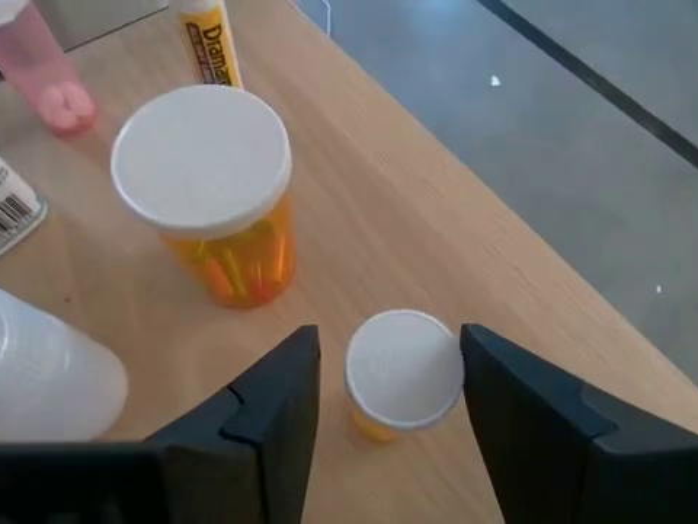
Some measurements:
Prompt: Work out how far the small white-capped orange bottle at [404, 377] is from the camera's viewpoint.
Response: Approx. 10.0 centimetres

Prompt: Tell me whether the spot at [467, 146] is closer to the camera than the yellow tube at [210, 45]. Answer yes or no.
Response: No

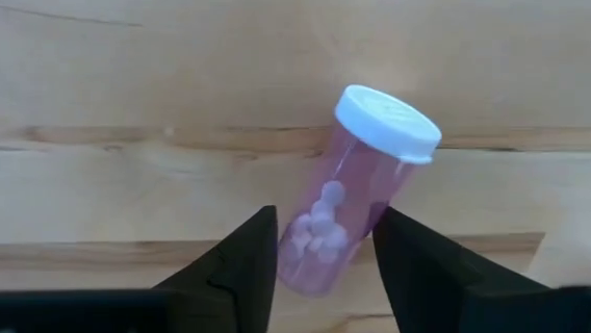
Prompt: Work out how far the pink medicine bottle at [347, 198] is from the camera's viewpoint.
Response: Approx. 9.7 centimetres

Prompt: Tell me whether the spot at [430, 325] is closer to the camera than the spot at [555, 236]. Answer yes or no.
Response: Yes

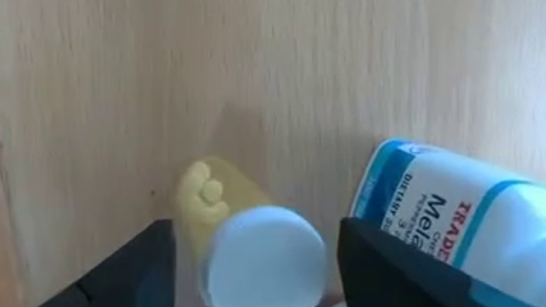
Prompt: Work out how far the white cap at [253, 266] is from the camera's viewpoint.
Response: Approx. 9.9 centimetres

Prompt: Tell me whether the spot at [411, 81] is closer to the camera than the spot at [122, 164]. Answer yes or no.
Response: No

